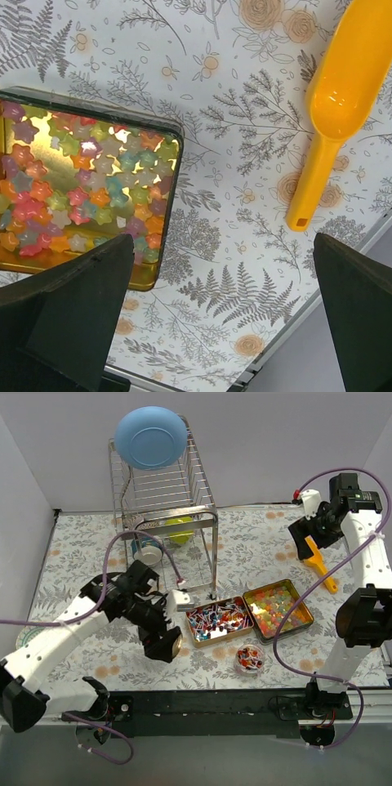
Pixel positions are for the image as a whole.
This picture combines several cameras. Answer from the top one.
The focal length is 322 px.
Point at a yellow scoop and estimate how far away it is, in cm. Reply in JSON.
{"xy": [345, 82], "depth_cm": 29.2}
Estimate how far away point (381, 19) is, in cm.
24.9
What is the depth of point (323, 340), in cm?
43.5
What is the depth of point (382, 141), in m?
0.343
